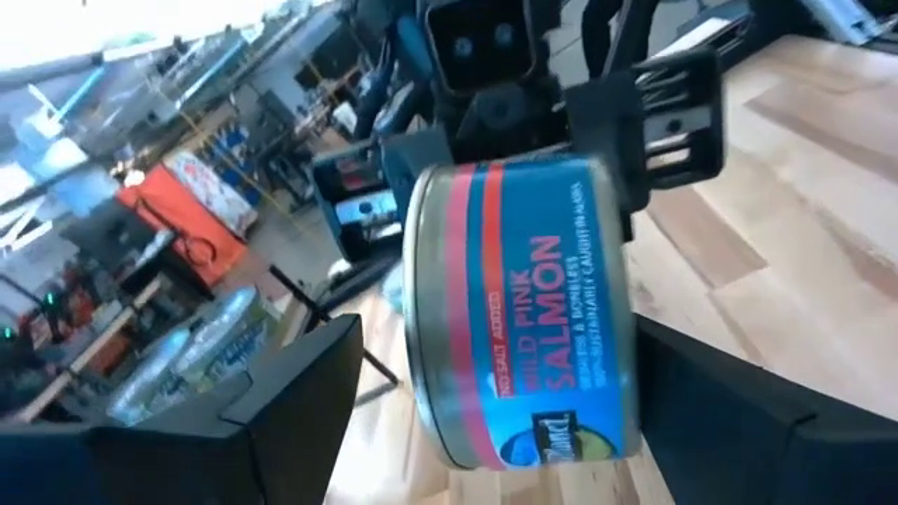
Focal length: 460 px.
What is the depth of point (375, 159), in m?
0.206
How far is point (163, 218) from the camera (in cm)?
421.5
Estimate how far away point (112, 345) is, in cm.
330.8
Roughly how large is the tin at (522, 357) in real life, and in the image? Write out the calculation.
True size ≈ 6.6 cm
Edges: (503, 162), (533, 464)
Apparent size = √((533 - 503)² + (464 - 162)²) = 303 px
